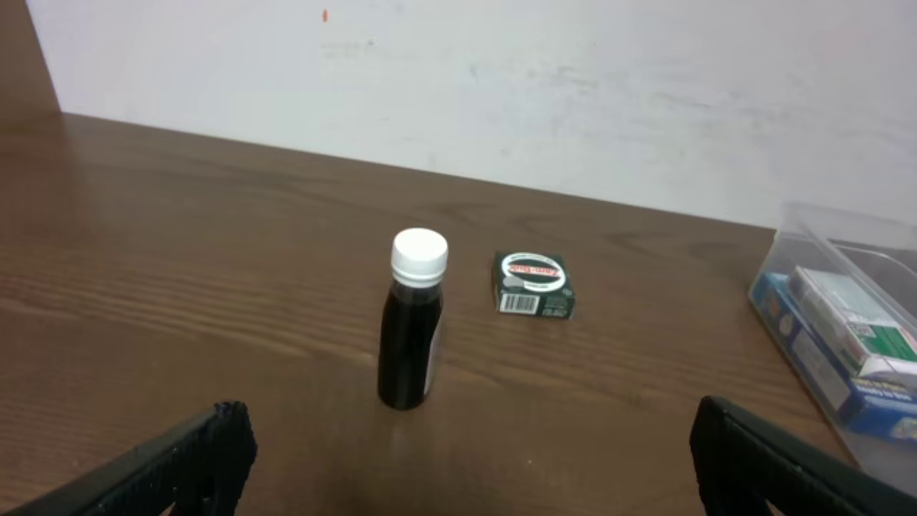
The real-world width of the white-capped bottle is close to 3.2 centimeters.
